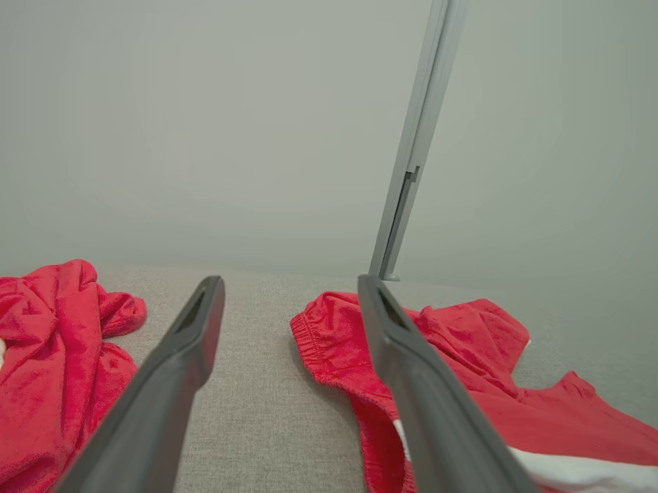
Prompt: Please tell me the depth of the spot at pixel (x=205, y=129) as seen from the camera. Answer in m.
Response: 0.617 m

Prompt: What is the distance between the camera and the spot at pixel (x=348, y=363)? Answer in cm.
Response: 28.0 cm

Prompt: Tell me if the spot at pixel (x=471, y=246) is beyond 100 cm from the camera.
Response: no

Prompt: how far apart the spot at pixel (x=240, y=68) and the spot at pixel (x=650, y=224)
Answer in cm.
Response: 106.5 cm

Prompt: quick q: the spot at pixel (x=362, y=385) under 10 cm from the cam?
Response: no

